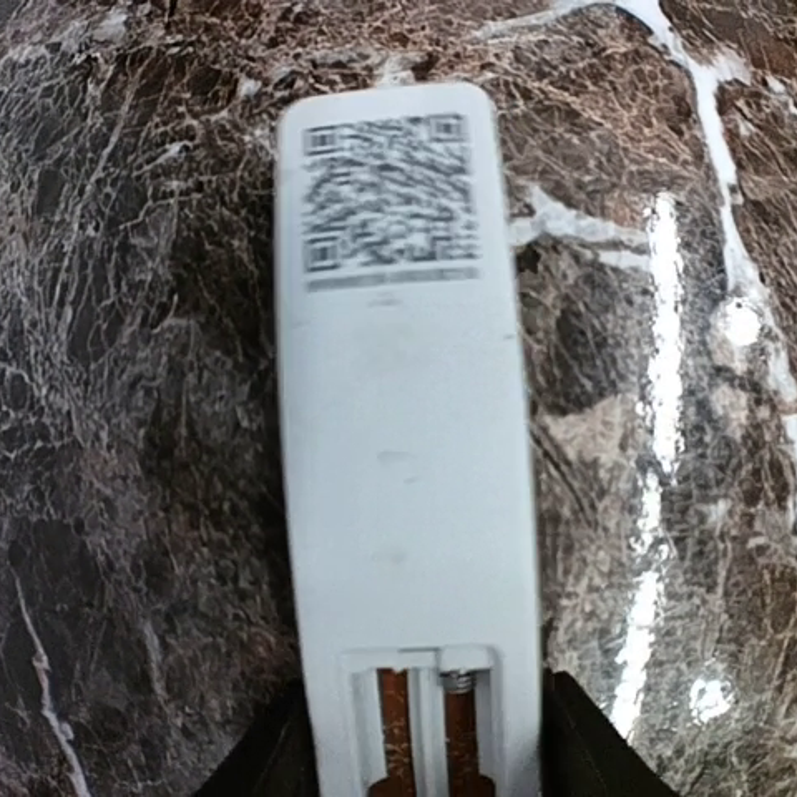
Counting only the direction the gripper points, the white remote control is ahead of the jaw tips by 0.006 meters.
The gripper is lined up with the white remote control once it moves 0.004 meters to the left and 0.049 meters up.
